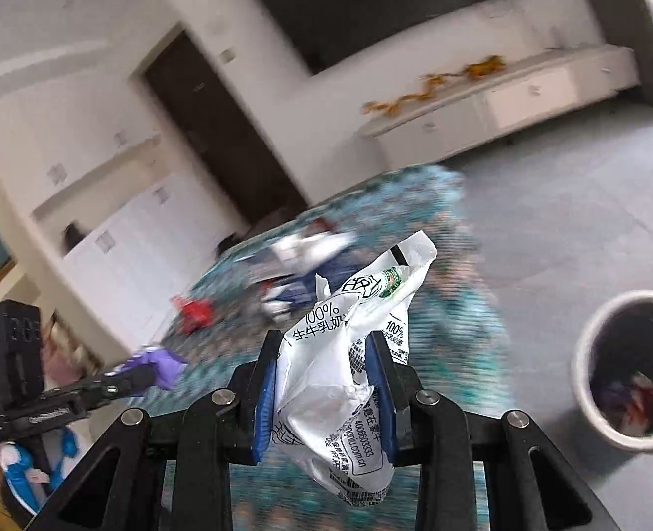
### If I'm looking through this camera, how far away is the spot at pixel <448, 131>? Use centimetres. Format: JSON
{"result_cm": 133.8}

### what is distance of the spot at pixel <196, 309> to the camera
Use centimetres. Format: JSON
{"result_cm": 50.9}

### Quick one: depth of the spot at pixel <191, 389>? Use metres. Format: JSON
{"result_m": 0.387}

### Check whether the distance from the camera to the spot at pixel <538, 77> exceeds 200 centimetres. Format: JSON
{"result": false}

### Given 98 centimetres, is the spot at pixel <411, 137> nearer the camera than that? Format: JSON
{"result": false}

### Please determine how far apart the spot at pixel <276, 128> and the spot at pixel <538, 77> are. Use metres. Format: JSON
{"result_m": 1.581}

